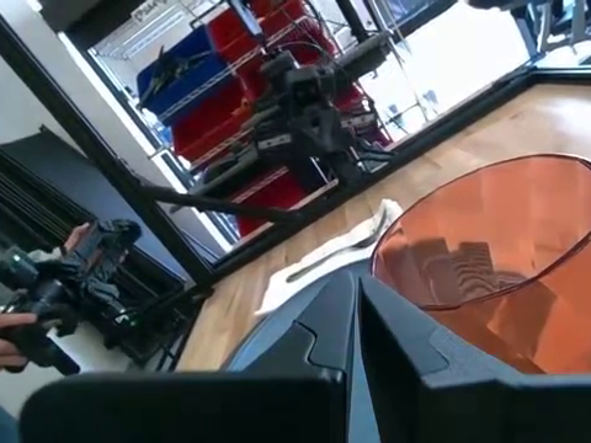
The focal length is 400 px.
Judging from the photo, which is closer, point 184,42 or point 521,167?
point 521,167

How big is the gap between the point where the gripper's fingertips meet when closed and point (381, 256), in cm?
6.0

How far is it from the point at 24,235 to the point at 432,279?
2.960 meters

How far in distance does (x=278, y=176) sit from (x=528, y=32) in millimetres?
3021

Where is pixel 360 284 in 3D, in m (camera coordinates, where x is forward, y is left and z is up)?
(0.095, -0.016, -0.015)

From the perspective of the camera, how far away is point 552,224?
0.160 m

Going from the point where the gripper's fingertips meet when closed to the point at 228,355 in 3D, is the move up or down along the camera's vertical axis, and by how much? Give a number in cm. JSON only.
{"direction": "down", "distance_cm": 16.0}

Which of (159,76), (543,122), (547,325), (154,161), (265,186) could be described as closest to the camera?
(547,325)

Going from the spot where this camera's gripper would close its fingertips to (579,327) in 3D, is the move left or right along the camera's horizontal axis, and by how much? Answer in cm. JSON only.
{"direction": "right", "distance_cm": 6.5}

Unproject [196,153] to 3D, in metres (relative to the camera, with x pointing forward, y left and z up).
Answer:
(2.585, 0.626, 0.434)

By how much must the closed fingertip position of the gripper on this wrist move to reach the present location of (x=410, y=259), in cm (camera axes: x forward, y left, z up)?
(7.3, -3.6, 0.2)

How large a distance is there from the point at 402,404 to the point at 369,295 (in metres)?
0.026

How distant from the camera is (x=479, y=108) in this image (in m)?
0.717

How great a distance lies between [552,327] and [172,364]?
606 millimetres

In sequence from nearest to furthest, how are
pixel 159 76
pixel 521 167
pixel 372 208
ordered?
pixel 521 167, pixel 372 208, pixel 159 76

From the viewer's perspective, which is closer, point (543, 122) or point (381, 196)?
point (543, 122)

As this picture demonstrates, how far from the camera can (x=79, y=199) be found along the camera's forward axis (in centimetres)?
275.0

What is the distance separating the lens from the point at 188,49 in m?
2.442

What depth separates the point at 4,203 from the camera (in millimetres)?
2550

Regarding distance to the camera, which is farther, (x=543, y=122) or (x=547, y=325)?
(x=543, y=122)

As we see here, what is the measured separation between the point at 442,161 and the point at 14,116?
3.124m

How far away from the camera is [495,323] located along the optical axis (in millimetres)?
111

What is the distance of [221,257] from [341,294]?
2.645ft

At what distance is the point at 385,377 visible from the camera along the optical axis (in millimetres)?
75

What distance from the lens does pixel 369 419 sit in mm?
303

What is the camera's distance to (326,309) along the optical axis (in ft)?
0.259

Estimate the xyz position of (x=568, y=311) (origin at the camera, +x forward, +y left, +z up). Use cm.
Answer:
(10.9, -7.8, -2.6)
